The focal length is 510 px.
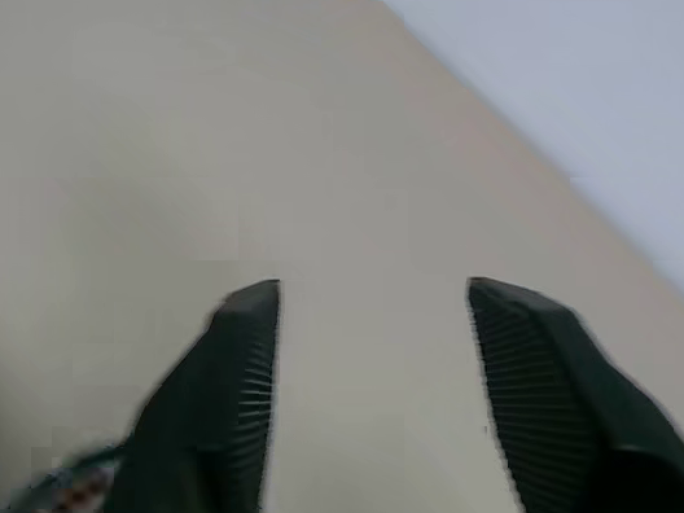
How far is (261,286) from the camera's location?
96mm

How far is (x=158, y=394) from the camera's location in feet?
0.219

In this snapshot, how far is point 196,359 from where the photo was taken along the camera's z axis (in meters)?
0.070

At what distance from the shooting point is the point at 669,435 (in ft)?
0.212
